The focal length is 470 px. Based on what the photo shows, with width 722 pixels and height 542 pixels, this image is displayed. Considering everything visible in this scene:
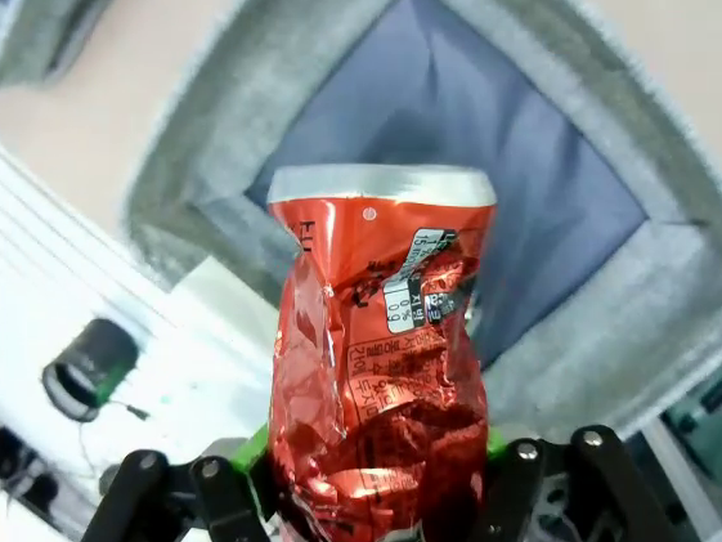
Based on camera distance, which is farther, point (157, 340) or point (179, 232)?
point (157, 340)

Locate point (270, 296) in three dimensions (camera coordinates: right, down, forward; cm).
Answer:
(-5.2, 1.5, 26.8)

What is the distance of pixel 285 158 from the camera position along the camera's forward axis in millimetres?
263

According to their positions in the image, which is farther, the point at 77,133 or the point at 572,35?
the point at 77,133

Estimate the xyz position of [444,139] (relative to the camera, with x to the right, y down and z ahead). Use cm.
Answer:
(4.7, -7.5, 25.7)

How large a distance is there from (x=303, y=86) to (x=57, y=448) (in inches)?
26.77

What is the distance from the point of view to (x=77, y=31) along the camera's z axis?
0.23 m

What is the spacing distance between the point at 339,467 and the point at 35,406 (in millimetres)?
686

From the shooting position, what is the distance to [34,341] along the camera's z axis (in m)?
0.51

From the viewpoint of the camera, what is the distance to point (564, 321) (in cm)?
29.1

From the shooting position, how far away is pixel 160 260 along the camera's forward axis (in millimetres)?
220

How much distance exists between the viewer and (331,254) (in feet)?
0.31

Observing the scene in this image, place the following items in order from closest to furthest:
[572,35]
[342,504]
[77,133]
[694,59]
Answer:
1. [342,504]
2. [572,35]
3. [694,59]
4. [77,133]

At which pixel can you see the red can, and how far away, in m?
(381, 357), 0.098 m

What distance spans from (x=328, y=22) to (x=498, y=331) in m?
0.22

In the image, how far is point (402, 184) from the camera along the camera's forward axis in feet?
0.31

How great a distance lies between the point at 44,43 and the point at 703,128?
422 mm

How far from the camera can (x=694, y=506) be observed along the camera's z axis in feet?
2.55
